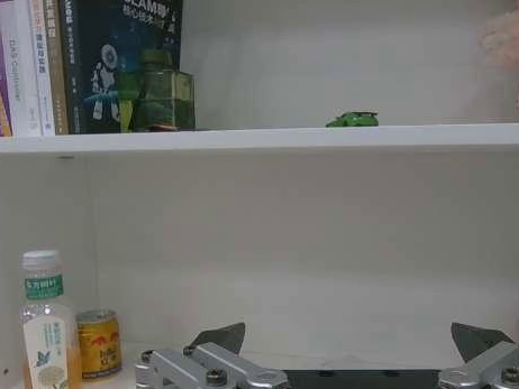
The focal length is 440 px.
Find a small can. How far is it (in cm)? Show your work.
Position in the image: (99, 343)
Edges: (96, 311), (103, 375)
Size in pixels = √((103 − 96)² + (375 − 311)²) = 64 px
Actual size ≈ 9.4 cm
Distance = focal length × actual size ÷ size in pixels = 440 × 9.4 ÷ 64 = 64.6 cm
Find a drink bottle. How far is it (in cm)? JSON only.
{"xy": [48, 331], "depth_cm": 54.4}
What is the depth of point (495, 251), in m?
0.633
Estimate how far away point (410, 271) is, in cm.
66.4
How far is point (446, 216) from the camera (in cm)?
64.1
